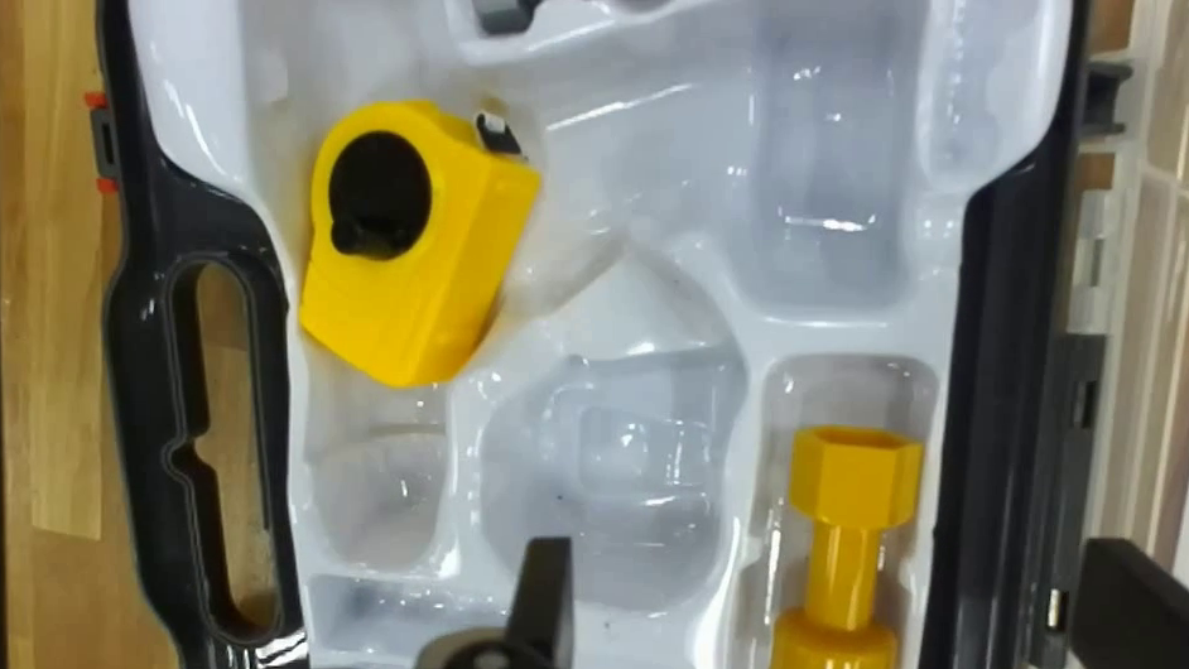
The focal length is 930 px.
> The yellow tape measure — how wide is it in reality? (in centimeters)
Just about 4.9 cm.
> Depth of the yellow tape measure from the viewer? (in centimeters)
The yellow tape measure sits about 21.4 cm away.
